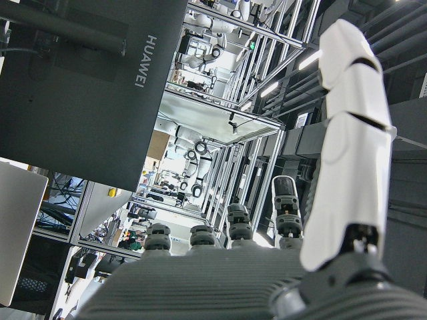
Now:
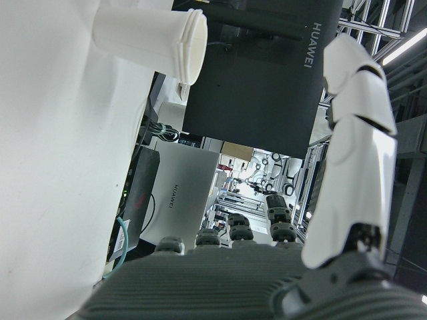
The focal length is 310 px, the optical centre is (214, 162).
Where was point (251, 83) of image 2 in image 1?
[72, 101]
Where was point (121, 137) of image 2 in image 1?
out of view
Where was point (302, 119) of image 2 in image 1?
[132, 146]
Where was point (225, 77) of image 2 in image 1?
[39, 91]
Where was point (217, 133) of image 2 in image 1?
[30, 157]
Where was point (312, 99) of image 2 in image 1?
[144, 123]
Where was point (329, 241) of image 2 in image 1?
on the gripper
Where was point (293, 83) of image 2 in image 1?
[122, 103]
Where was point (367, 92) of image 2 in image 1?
moved
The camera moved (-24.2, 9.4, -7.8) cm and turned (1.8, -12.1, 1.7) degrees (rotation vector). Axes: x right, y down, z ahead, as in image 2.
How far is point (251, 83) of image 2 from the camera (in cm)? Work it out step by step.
Match in image 1: (72, 101)
Lens distortion: small
Without the rotation = (72, 101) rotated by (-1.8, 12.1, -1.7) degrees = (144, 118)
Disparity in x = 144 − 251 = -107 px
Pixels from centre = 144 − 214 = -70 px
Depth = (focal length × move right − pixels from centre × move ahead) / disparity = (310 × (-24.2) − (-70) × (-7.8)) / (-107) = (-7502 − 546) / (-107) = -8048 / (-107) = 75.2 cm
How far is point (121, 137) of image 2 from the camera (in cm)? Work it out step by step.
Match in image 1: out of view, so can't triangulate
Depth ≈ 50.4 cm
